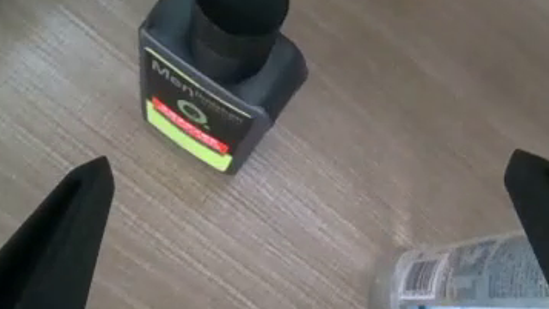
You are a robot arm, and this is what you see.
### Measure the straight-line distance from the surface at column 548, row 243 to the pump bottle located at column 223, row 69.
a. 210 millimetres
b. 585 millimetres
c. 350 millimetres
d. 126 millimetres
d

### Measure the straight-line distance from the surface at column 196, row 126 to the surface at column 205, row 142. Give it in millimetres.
15 millimetres

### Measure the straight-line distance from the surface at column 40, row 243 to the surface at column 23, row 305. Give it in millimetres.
17 millimetres

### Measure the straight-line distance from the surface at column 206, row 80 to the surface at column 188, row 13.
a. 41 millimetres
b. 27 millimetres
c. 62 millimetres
b

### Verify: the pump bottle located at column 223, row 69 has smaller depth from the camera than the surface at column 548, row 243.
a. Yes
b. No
b

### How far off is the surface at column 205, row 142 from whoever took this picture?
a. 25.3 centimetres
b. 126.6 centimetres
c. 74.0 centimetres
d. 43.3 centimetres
a

